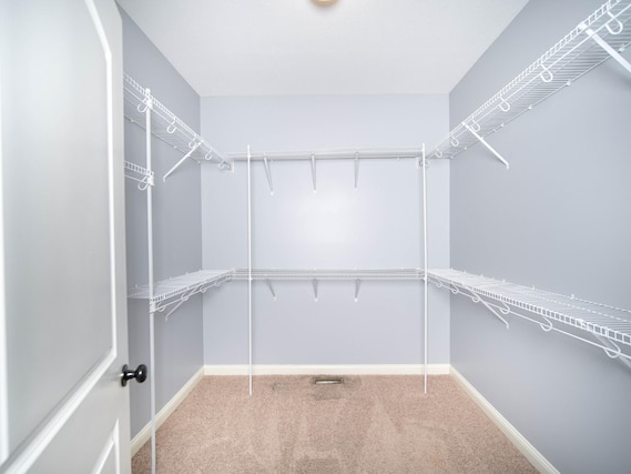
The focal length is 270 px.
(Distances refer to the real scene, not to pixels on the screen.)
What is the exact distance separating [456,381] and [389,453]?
3.27ft

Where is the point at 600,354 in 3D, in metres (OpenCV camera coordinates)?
(1.16, 0.48, 1.07)

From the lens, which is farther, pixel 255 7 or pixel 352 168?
pixel 352 168

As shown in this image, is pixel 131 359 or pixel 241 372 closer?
pixel 131 359

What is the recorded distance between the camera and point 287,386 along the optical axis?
2188 millimetres

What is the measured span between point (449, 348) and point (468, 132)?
5.73ft

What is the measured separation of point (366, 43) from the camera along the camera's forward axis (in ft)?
5.71

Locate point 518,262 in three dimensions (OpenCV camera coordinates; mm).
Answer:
(1150, 144, 1506)

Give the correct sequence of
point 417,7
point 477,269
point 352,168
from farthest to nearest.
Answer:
point 352,168 > point 477,269 > point 417,7

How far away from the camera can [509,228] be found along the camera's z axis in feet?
5.19

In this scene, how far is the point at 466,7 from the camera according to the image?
4.81 feet

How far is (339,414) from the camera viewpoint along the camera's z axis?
6.05ft

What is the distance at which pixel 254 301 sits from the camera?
7.91ft

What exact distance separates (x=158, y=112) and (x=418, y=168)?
1926mm

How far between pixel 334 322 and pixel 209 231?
136cm

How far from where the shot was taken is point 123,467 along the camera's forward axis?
2.64ft

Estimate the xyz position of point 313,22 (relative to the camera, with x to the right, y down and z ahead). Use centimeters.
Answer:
(-1, -124, 158)

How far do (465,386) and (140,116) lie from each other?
285cm

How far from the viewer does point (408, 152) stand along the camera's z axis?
2.28 m

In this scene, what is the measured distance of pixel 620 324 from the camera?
2.90 feet

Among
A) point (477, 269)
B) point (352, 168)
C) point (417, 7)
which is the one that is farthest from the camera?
point (352, 168)

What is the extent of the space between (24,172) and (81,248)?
0.21 meters

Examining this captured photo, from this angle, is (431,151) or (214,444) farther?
(431,151)
